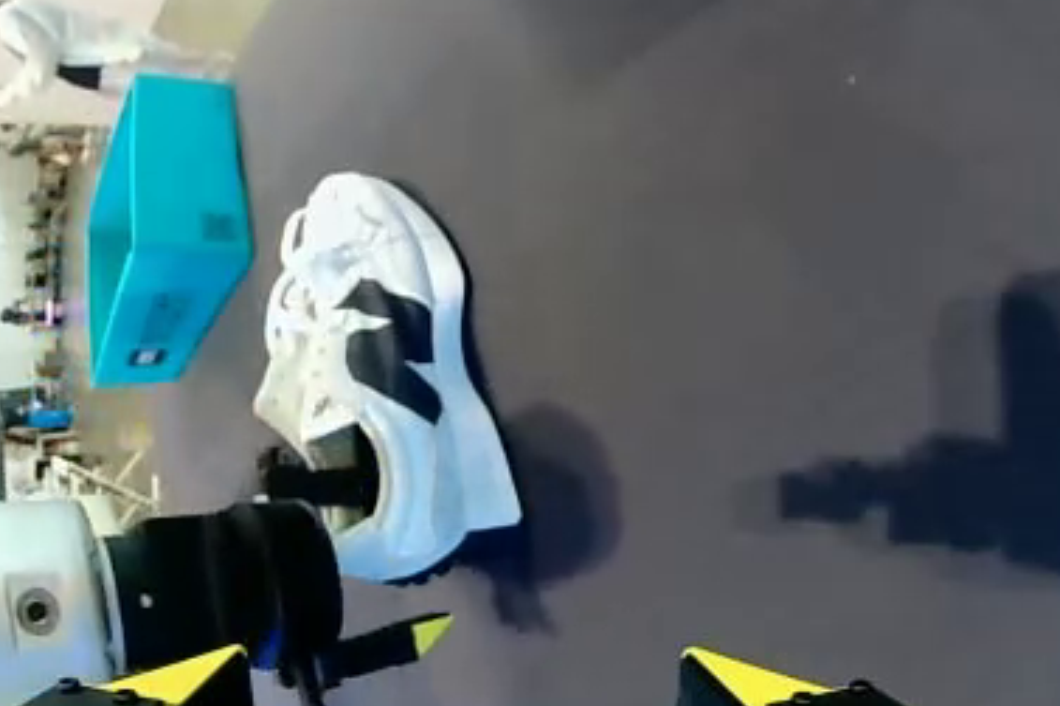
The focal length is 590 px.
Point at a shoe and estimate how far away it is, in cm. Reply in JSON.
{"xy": [366, 372], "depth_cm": 32.7}
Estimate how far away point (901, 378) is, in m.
0.197
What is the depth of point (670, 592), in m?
0.290
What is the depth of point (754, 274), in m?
0.241
